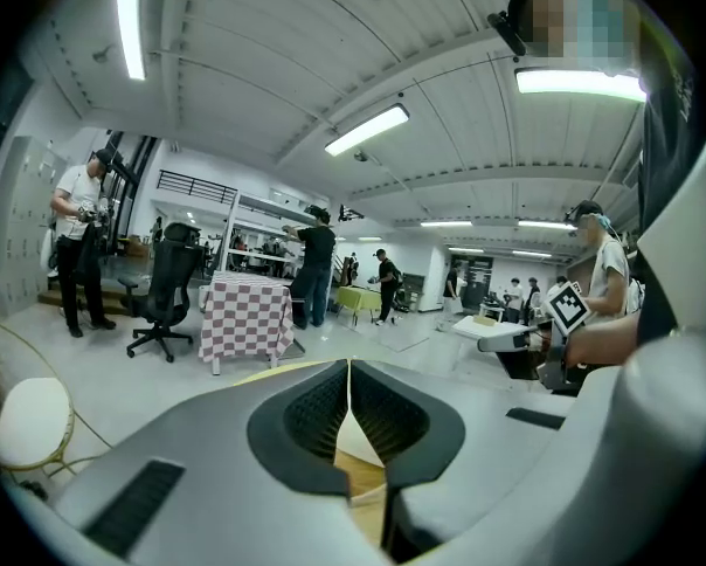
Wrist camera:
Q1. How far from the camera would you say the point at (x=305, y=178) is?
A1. The range from the camera to the point at (x=305, y=178) is 128.7in.

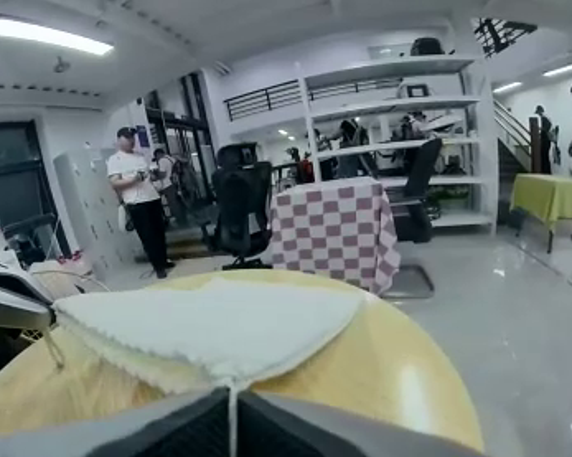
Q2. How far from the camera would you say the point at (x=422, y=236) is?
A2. The range from the camera to the point at (x=422, y=236) is 59.4in.

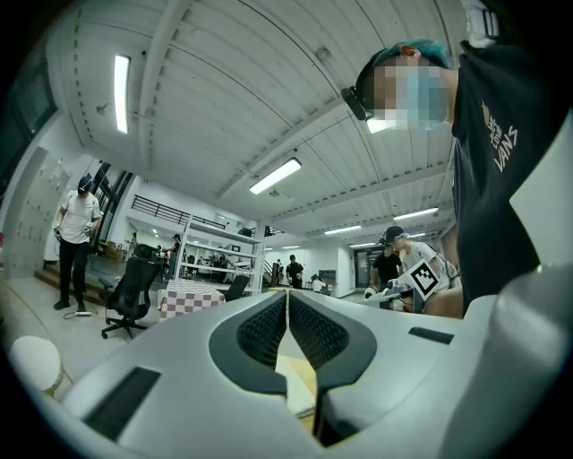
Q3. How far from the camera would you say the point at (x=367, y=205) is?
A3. The range from the camera to the point at (x=367, y=205) is 135.0in.

